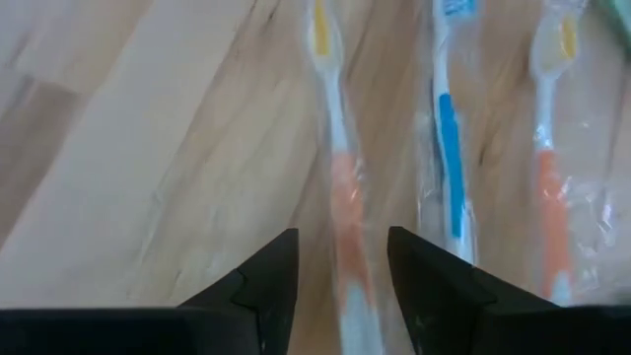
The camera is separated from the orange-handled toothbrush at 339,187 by 13.0cm.
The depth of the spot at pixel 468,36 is 15.0cm.
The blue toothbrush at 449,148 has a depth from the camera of 13.2cm.
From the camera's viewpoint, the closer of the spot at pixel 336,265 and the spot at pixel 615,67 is the spot at pixel 336,265.
